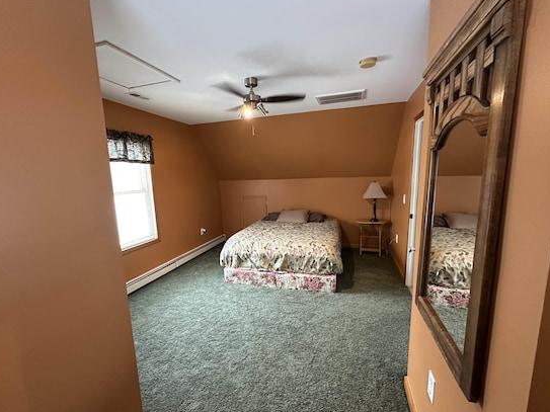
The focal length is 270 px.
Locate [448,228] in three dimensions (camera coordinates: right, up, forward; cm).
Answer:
(78, -11, 126)

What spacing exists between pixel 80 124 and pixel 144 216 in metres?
2.87

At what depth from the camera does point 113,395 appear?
1.18m

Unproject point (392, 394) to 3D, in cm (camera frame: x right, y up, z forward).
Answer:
(77, -125, 176)

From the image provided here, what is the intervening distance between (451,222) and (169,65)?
224cm

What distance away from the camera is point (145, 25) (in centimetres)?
163

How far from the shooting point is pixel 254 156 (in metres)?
4.92

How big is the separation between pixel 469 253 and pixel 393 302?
2253 millimetres

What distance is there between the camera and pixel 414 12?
5.41 feet

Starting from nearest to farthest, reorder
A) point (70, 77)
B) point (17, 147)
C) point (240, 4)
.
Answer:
point (17, 147), point (70, 77), point (240, 4)

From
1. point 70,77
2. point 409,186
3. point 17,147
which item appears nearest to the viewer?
point 17,147

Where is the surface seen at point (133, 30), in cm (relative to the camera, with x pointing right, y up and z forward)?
(-89, 109, 168)

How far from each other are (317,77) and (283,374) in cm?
256

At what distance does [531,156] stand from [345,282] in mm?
3086

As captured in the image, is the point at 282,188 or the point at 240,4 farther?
the point at 282,188

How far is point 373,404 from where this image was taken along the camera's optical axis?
1679 mm

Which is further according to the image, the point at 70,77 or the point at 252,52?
the point at 252,52

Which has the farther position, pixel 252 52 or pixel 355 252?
pixel 355 252

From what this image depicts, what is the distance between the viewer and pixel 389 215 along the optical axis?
4.83 m

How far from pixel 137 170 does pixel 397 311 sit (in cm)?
362

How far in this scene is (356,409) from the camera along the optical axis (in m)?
1.64

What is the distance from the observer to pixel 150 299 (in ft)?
10.2

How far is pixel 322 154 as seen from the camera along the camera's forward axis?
4.64m
